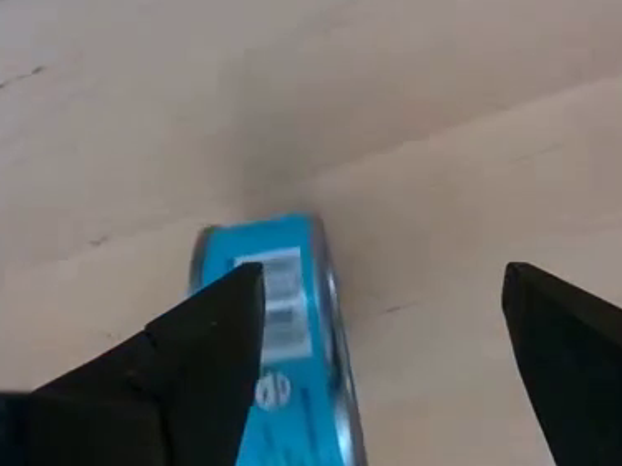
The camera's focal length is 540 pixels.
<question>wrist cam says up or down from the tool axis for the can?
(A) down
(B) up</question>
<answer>(A)</answer>
